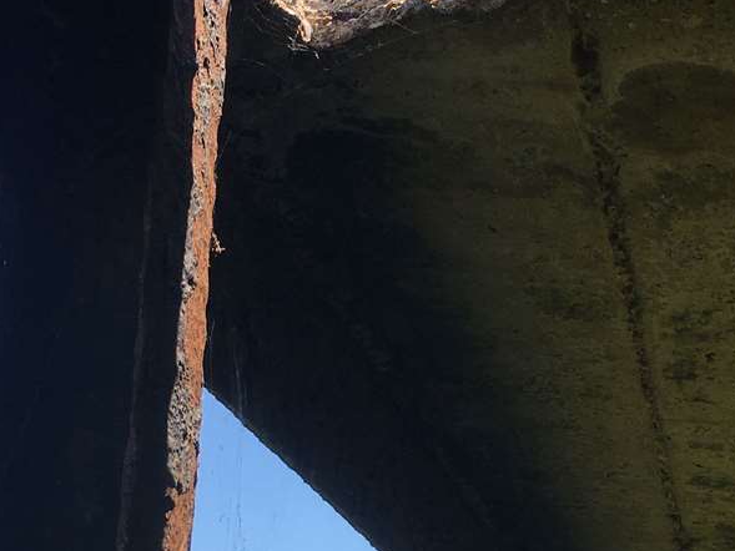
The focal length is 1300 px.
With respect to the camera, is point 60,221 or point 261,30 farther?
point 261,30

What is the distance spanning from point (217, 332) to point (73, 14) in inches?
35.5

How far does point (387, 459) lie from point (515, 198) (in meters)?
1.15

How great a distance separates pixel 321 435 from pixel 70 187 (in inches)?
55.5

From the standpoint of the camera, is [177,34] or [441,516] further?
[441,516]

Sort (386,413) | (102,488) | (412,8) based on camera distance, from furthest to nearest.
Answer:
1. (386,413)
2. (412,8)
3. (102,488)

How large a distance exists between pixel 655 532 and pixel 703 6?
8.42 feet

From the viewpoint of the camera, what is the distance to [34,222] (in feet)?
4.95

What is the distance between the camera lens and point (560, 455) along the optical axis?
3464mm

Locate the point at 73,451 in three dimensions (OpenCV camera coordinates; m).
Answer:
(-0.31, 0.19, 1.37)

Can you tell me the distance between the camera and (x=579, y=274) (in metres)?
2.49

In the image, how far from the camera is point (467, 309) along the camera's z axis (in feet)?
8.89

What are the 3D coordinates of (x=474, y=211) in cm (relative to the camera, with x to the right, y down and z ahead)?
(19, -11, 234)

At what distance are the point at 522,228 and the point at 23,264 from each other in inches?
43.3

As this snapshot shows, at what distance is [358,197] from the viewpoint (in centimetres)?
236

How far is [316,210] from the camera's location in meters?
2.42

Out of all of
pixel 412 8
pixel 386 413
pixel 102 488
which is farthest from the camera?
pixel 386 413

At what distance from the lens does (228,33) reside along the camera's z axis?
1.98 m

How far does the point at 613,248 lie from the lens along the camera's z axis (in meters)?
2.39

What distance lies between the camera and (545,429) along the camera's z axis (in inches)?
130

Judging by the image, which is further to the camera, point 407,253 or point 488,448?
point 488,448

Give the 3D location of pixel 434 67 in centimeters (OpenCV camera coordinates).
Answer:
(10, -31, 197)

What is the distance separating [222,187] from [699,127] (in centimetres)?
82
